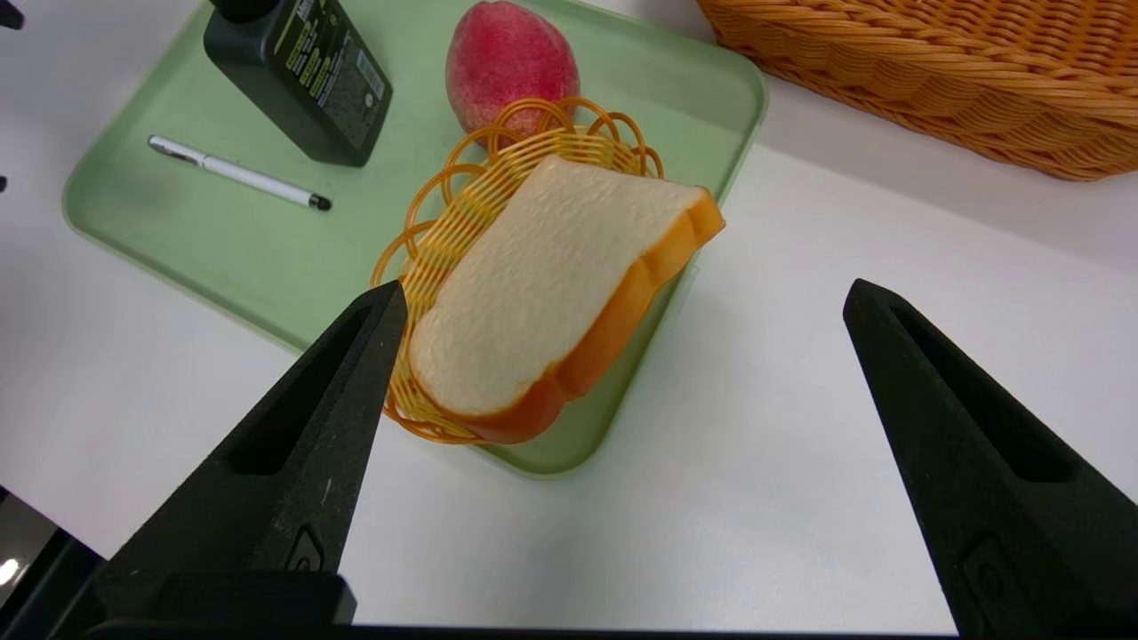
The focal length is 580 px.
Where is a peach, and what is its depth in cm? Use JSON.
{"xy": [511, 63], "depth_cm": 28.3}
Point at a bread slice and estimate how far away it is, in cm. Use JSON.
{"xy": [598, 232], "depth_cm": 24.3}
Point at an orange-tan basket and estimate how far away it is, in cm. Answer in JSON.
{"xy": [1001, 74], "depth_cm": 23.3}
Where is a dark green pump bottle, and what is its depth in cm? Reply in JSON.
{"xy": [286, 47], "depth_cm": 26.9}
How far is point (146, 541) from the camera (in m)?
0.06
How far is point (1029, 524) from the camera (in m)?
0.06
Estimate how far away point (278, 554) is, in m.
0.07
